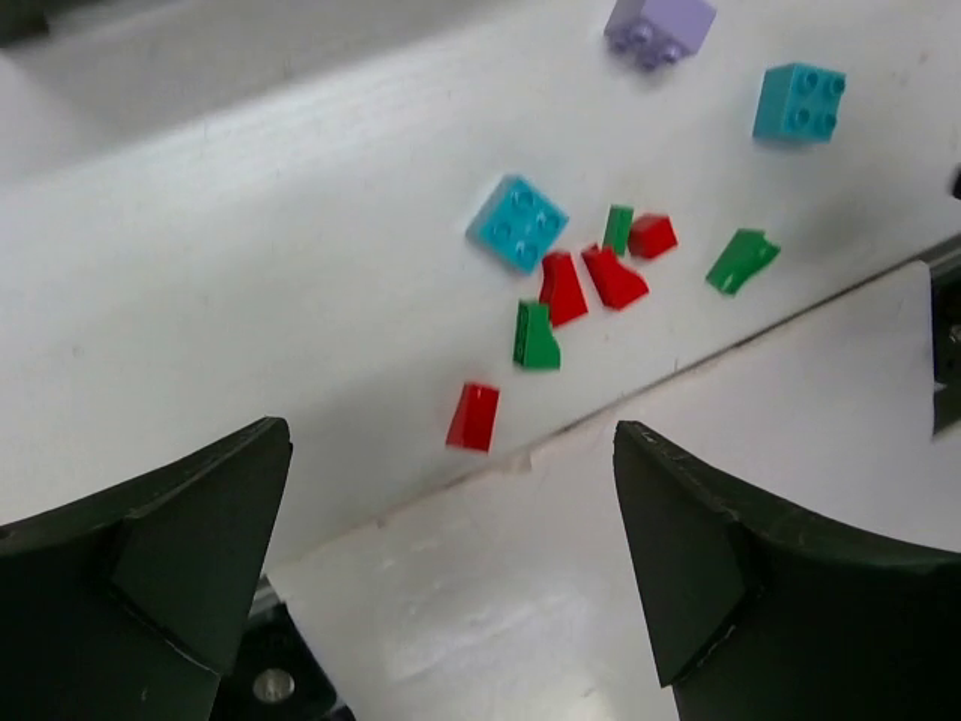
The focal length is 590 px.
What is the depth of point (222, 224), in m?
0.243
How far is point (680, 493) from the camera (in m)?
0.101
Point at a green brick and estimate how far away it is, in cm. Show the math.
Pixel: (619, 217)
Opposite edges: (614, 249), (622, 206)
Size in pixels = sqrt((622 - 614)^2 + (249 - 206)^2) = 44 px
Actual size: about 2.0 cm
Distance from the camera = focal length * actual size / size in pixels = 590 * 2.0 / 44 = 26.8 cm
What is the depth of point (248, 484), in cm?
12.5
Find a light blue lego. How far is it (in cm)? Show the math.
Pixel: (802, 93)
Opposite edges: (760, 96), (837, 114)
Size in pixels = sqrt((837 - 760)^2 + (114 - 96)^2) = 79 px
Actual size: about 3.7 cm
Distance from the camera = focal length * actual size / size in pixels = 590 * 3.7 / 79 = 27.6 cm
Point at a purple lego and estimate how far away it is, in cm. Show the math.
Pixel: (655, 30)
Opposite edges: (605, 35), (704, 35)
Size in pixels = 704 - 605 = 99 px
Actual size: about 4.2 cm
Distance from the camera = focal length * actual size / size in pixels = 590 * 4.2 / 99 = 25.0 cm
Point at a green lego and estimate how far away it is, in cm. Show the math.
Pixel: (748, 254)
Opposite edges: (714, 286), (763, 237)
Size in pixels = sqrt((763 - 714)^2 + (286 - 237)^2) = 69 px
Actual size: about 3.4 cm
Distance from the camera = focal length * actual size / size in pixels = 590 * 3.4 / 69 = 29.1 cm
